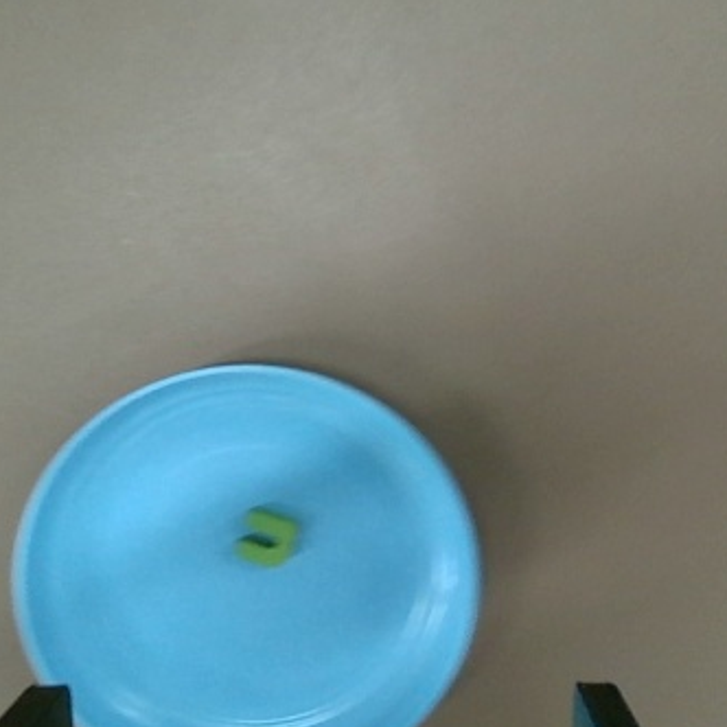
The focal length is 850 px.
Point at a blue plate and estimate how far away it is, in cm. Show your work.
Position in the image: (228, 673)
Endpoints: (14, 579), (478, 579)
Apparent span = 478 - 14 = 464 px
Real span ≈ 19.8 cm
Depth = focal length · real span / apparent span = 850 · 19.8 / 464 = 36.3 cm
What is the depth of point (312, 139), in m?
0.357
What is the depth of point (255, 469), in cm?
37.5
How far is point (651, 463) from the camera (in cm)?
39.3
